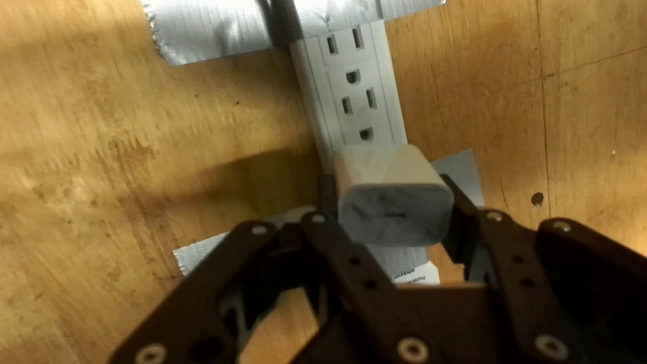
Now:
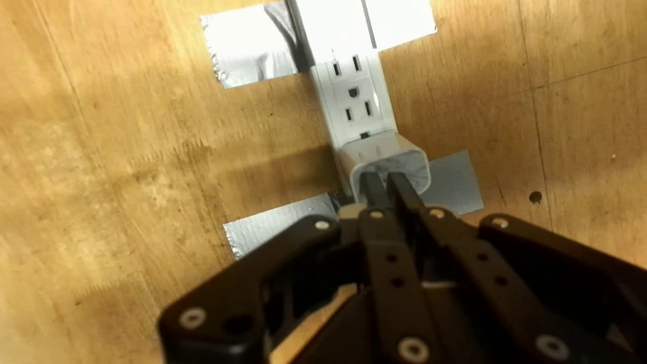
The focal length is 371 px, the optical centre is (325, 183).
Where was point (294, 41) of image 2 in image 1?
[268, 3]
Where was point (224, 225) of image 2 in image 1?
[175, 252]
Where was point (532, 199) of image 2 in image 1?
[533, 201]
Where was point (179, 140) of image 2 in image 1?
[104, 138]
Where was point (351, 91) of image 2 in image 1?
[349, 75]
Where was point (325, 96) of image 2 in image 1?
[316, 81]
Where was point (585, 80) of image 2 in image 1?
[594, 68]
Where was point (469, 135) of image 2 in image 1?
[475, 131]
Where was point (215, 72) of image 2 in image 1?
[155, 42]
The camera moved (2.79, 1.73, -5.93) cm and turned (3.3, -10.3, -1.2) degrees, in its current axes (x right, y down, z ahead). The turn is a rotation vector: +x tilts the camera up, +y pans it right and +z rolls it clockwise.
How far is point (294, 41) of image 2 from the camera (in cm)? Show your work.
Match in image 1: (268, 3)
Lens distortion: small
Corrected for the turn = (268, 3) rotated by (-3.3, 10.3, 1.2) degrees = (339, 30)
Disparity in x = 339 - 294 = 45 px
Pixels from centre = 339 - 325 = 14 px
Depth = (focal length * move right - pixels from centre * move ahead) / disparity = (371 * 2.79 - 14 * (-5.93)) / 45 = (1035.09 - (-83.02)) / 45 = 1118.11 / 45 = 24.8 cm
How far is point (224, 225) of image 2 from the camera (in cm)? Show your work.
Match in image 1: (175, 252)
Lens distortion: small
Corrected for the turn = (175, 252) rotated by (-3.3, 10.3, 1.2) degrees = (245, 268)
Disparity in y = 268 - 225 = 43 px
Pixels from centre = 268 - 183 = 85 px
Depth = (focal length * move down - pixels from centre * move ahead) / disparity = (371 * 1.73 - 85 * (-5.93)) / 43 = (641.83 - (-504.05)) / 43 = 1145.88 / 43 = 26.6 cm
